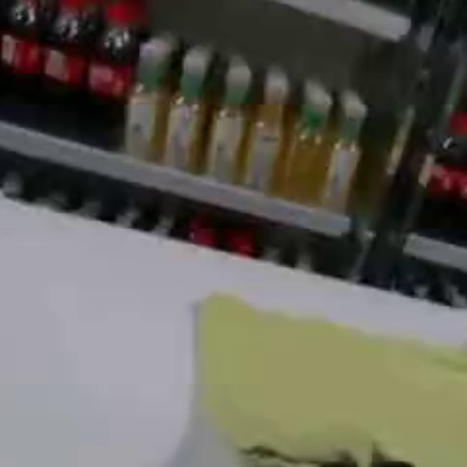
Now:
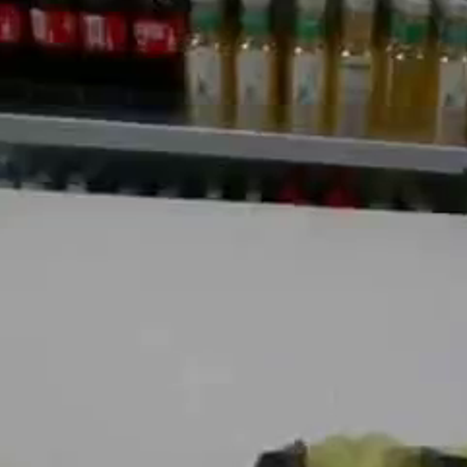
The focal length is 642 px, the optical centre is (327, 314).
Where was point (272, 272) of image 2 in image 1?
[154, 282]
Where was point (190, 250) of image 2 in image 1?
[102, 259]
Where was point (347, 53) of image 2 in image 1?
[262, 124]
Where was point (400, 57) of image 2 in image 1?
[303, 137]
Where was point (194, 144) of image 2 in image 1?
[123, 170]
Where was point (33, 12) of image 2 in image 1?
[5, 37]
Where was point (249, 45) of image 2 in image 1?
[182, 102]
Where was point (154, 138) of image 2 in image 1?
[88, 159]
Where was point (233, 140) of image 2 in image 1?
[156, 173]
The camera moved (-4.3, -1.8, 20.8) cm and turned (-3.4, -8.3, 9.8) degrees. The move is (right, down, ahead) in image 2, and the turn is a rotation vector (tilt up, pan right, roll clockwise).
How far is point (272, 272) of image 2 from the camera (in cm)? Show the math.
Same point in image 1: (154, 282)
Lens distortion: small
Without the rotation = (154, 282) rotated by (3.4, 8.3, -9.8) degrees = (244, 267)
Disparity in x = 244 - 272 = -28 px
Pixels from centre = 244 - 327 = -83 px
Depth = (focal length · move right - pixels from centre · move ahead) / disparity = (642 · (-4.3) - (-83) · 20.8) / (-28) = (-2760.6 - (-1726.4)) / (-28) = -1034.2 / (-28) = 36.9 cm
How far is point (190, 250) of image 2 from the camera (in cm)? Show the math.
Same point in image 1: (102, 259)
Lens distortion: small
Without the rotation = (102, 259) rotated by (3.4, 8.3, -9.8) degrees = (192, 254)
Disparity in y = 254 - 250 = 4 px, too small to triangulate
Depth ≈ 38.6 cm
